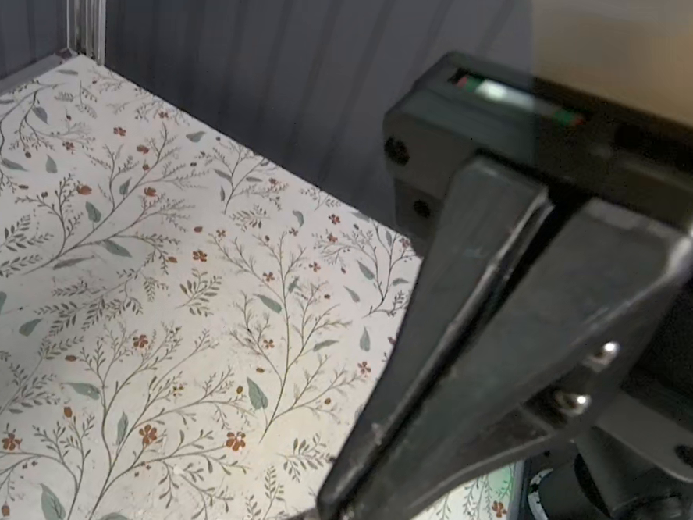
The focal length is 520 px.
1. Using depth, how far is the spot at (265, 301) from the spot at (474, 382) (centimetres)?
around 46.5cm
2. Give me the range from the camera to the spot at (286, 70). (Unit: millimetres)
around 720mm
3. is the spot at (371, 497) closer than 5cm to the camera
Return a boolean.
false
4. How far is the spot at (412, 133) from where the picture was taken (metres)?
around 0.138m
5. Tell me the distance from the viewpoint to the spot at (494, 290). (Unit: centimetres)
around 11.5cm
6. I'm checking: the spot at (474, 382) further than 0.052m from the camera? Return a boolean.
true
